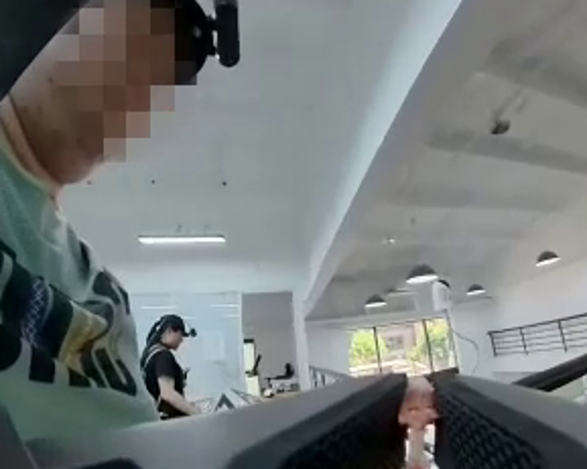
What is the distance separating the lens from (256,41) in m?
2.55

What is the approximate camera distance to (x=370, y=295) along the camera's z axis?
23.570 feet

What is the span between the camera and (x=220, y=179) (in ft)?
14.94

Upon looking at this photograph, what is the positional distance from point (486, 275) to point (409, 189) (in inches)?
164.77

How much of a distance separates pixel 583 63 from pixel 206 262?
19.472ft

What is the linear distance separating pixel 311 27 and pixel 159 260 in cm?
435.3

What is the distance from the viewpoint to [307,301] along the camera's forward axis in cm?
515.3

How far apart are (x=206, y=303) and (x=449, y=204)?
442.7 centimetres

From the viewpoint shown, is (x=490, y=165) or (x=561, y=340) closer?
(x=490, y=165)

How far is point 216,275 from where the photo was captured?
5342mm

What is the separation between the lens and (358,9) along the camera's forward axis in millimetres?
1942

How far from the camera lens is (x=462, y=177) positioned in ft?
13.66

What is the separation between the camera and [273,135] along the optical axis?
365.2 centimetres

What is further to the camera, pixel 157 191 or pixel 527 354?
pixel 527 354

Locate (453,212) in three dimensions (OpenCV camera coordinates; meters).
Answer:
(2.874, -0.417, 5.056)

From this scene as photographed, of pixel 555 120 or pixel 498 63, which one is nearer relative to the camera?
pixel 498 63

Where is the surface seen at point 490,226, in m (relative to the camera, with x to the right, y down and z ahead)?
(4.124, -0.166, 5.592)

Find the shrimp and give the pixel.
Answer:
(417, 407)
